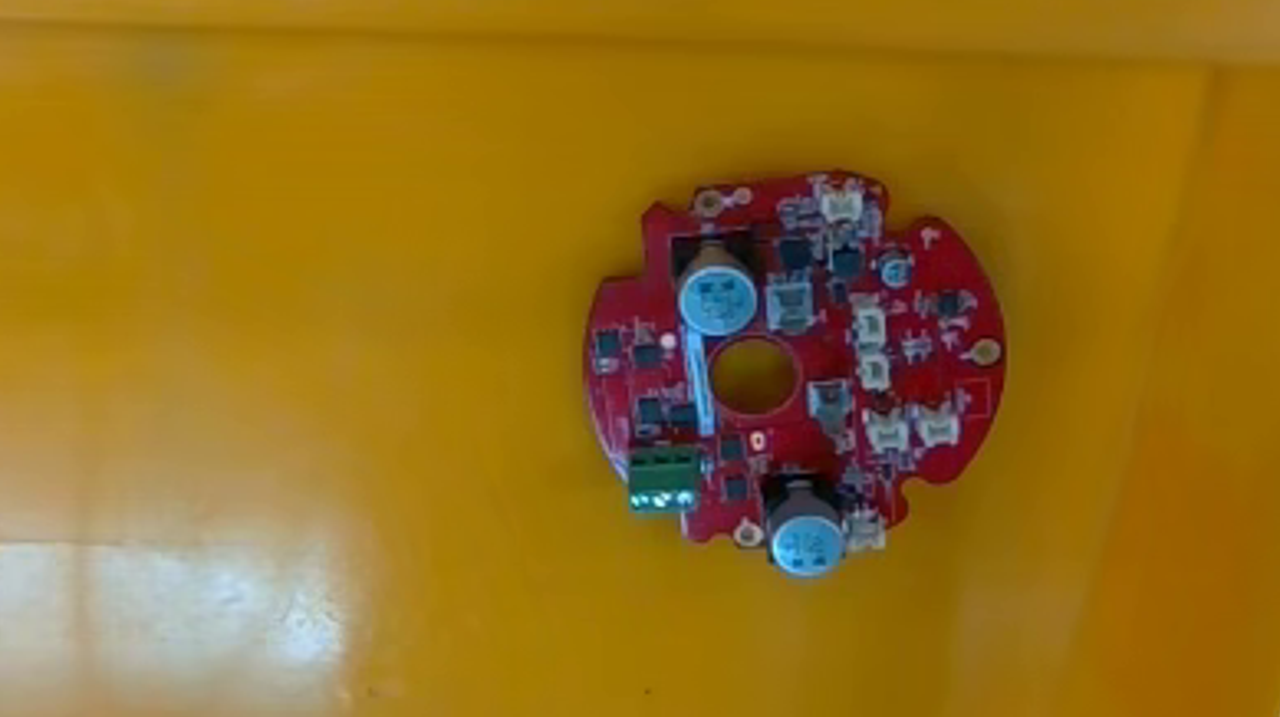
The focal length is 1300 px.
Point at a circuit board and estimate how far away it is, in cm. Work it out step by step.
Position in the image: (788, 360)
Edges: (636, 273), (963, 470)
Apparent size = √((963 − 636)² + (470 − 273)²) = 382 px
True size ≈ 8.6 cm
Distance = focal length × true size ÷ apparent size = 1300 × 8.6 ÷ 382 = 29.3 cm
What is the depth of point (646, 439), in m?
0.292
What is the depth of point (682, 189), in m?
0.277
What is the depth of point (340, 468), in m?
0.295
